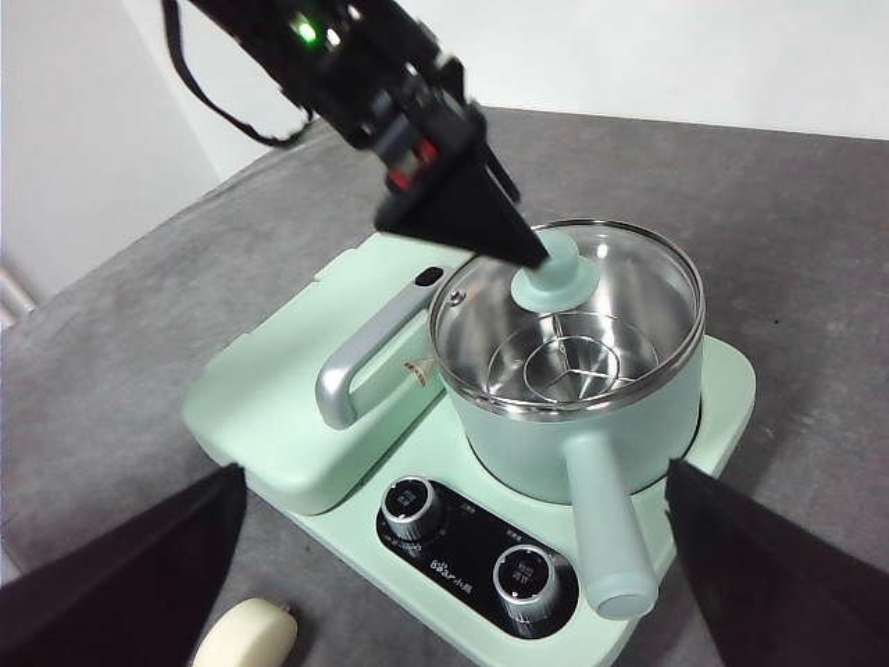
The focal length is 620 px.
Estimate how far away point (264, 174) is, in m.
0.946
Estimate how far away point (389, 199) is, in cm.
29.7
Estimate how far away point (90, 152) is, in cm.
139.6
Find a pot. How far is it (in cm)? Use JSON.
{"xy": [542, 424], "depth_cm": 31.7}
